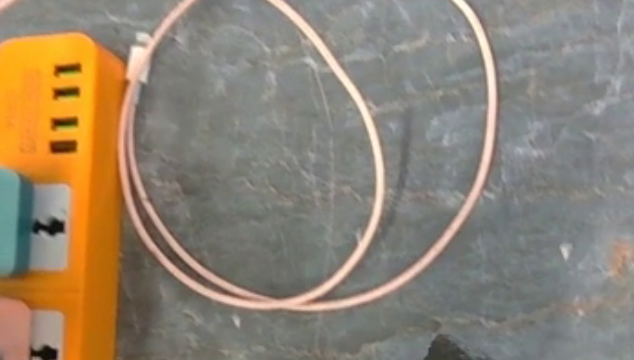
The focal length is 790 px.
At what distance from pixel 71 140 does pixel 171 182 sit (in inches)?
1.78

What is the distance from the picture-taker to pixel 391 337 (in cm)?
29.6

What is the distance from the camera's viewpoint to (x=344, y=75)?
11.38 inches

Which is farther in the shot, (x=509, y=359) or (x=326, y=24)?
(x=326, y=24)

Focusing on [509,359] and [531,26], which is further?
[531,26]

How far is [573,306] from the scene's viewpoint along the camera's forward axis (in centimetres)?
28.8

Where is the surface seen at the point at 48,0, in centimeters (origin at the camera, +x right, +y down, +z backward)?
(-12.2, -8.1, -35.1)

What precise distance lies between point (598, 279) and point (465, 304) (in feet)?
0.15

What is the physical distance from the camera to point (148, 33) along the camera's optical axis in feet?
1.11

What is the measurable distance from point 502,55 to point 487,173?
0.04 meters

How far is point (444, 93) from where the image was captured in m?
0.31

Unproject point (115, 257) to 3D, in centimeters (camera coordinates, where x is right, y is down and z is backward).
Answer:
(-8.0, 3.0, -30.4)

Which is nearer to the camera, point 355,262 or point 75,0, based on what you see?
point 355,262

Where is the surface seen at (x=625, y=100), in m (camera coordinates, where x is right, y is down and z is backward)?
(0.107, -0.027, -0.299)

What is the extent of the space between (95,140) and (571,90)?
176 mm

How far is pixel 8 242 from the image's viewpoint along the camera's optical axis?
27.2cm

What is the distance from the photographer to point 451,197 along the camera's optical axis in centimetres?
30.3

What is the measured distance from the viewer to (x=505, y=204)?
29.9 cm

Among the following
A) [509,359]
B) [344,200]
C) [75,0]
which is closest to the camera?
[509,359]

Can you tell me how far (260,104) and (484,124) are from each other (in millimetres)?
86

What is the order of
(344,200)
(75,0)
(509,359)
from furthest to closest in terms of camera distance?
(75,0)
(344,200)
(509,359)

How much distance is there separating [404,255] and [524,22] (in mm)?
96

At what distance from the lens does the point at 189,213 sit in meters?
0.32
